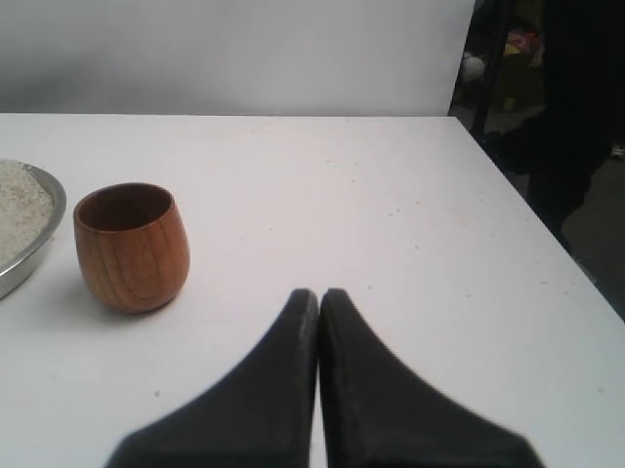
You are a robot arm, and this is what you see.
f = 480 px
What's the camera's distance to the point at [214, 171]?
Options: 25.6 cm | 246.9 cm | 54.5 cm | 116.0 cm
54.5 cm
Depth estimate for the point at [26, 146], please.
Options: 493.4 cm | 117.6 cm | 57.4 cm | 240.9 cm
57.4 cm
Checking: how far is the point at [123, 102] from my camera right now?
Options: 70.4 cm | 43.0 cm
70.4 cm
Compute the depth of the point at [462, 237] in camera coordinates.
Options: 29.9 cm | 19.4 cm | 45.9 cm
45.9 cm
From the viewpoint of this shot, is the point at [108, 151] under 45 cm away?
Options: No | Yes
No
